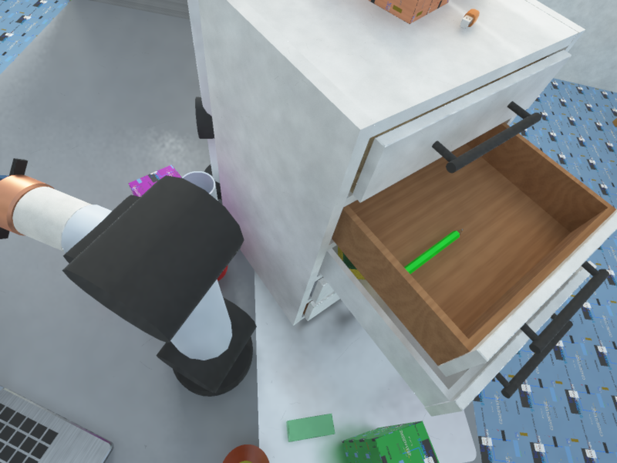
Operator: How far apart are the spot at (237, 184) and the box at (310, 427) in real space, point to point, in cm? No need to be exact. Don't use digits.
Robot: Forty centimetres
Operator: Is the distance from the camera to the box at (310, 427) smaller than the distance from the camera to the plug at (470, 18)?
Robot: No
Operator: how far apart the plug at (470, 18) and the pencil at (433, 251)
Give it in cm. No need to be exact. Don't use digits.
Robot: Twenty-five centimetres
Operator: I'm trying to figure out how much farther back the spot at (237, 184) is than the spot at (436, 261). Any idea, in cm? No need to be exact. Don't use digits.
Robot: Twelve centimetres
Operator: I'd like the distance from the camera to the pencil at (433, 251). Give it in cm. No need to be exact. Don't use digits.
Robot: Forty-two centimetres
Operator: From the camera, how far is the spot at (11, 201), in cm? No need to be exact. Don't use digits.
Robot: Forty-six centimetres
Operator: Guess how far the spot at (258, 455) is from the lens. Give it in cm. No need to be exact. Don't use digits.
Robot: Forty-three centimetres
